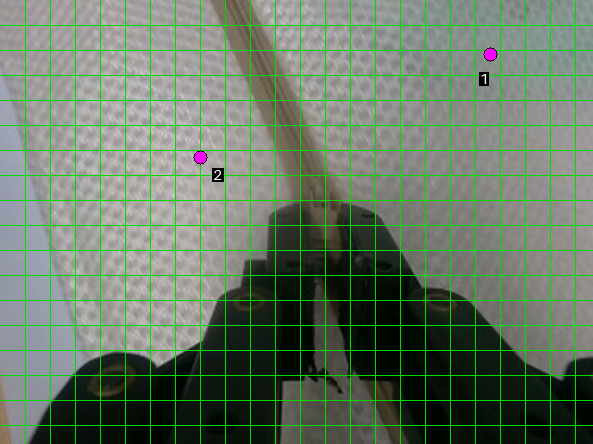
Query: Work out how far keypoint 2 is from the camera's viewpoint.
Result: 5.0in.
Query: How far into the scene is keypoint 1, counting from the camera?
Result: 5.3in.
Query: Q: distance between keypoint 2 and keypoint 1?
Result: 4.0in.
